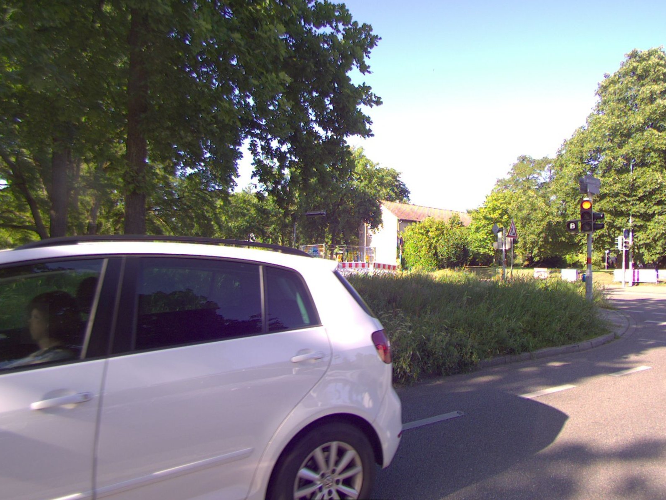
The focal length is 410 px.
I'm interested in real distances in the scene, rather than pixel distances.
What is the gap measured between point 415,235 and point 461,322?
4147cm

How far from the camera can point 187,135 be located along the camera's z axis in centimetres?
536

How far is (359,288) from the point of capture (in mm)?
2557

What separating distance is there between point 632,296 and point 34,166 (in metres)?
26.5

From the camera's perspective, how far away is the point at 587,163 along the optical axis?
3018 cm

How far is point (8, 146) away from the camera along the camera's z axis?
19.2 m

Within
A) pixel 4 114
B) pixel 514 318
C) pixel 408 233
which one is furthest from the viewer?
pixel 408 233

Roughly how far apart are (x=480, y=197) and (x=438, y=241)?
845 centimetres

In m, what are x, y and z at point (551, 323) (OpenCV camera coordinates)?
(3.90, 1.26, 7.14)

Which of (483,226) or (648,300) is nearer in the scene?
(648,300)

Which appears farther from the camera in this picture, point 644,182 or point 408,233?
point 408,233

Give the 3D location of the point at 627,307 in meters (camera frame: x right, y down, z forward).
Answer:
(9.42, 1.77, 12.68)

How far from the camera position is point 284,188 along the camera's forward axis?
25.6 ft

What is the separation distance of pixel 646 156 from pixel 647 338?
28.3 meters

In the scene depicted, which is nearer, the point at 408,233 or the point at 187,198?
the point at 187,198

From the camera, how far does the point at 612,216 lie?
28.1m

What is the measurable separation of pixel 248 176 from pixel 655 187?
2905 cm

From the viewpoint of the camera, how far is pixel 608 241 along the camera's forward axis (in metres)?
29.1

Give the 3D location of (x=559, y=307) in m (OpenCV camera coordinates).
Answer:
(4.43, 1.08, 7.83)

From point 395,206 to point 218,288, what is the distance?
197ft

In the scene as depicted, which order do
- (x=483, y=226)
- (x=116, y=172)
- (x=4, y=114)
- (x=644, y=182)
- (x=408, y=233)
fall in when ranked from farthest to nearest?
1. (x=408, y=233)
2. (x=483, y=226)
3. (x=644, y=182)
4. (x=4, y=114)
5. (x=116, y=172)

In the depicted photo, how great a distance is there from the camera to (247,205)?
4911 cm

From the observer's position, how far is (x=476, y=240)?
4070cm
